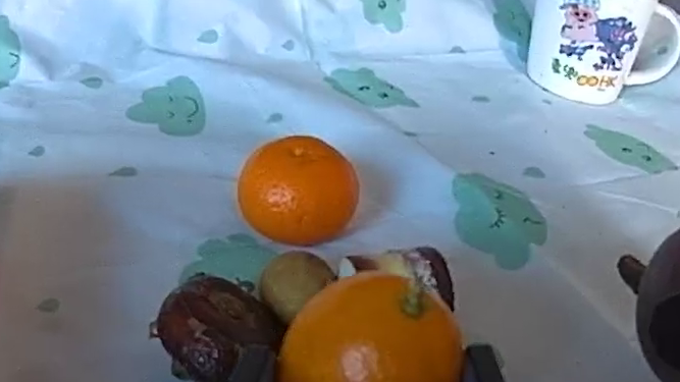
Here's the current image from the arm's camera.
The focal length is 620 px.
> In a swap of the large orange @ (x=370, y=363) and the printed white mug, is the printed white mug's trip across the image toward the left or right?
left
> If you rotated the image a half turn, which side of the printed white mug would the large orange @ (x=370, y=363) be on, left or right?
right
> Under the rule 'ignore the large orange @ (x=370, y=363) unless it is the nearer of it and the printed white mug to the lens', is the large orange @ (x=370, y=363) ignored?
no
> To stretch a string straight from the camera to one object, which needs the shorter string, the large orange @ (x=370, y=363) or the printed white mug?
the large orange
